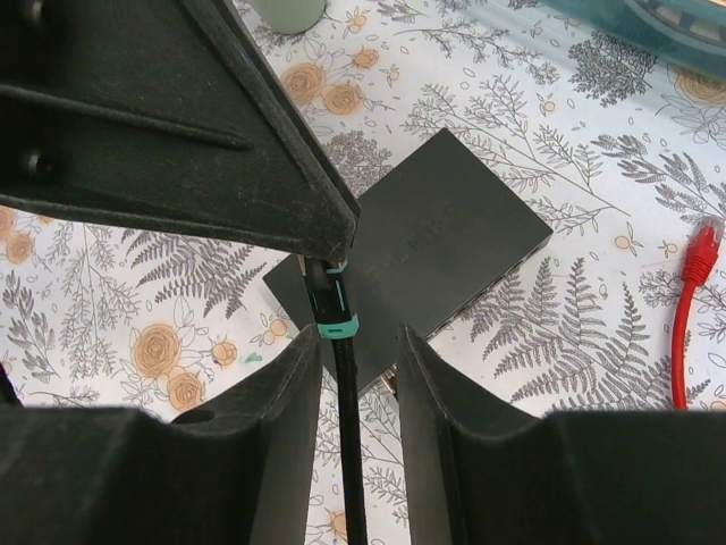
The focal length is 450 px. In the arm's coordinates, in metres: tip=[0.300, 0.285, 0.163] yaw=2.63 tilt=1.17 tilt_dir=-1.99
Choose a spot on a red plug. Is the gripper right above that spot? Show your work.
Red plug: pixel (701, 256)
Spot straight below the gripper: (359, 334)
Gap right in the picture ≈ 0.171 m
Gap up in the picture ≈ 0.061 m
Picture right, in the arm's axes = (cos(yaw), sin(yaw)) = (cos(2.63), sin(2.63)) = (-0.872, 0.490)
Picture up, in the arm's axes = (-sin(yaw), cos(yaw)) = (-0.490, -0.872)
Move = gap right × picture right + gap up × picture up = 0.171 × (-0.872, 0.490) + 0.061 × (-0.490, -0.872) = (-0.179, 0.031) m
New position = tip + move = (0.300, 0.285) + (-0.179, 0.031) = (0.121, 0.316) m
Distance to move = √((-0.179)² + 0.031²) = 0.182 m
Lined up (within 0.02 m)? 0.182 ≥ 0.02, so no
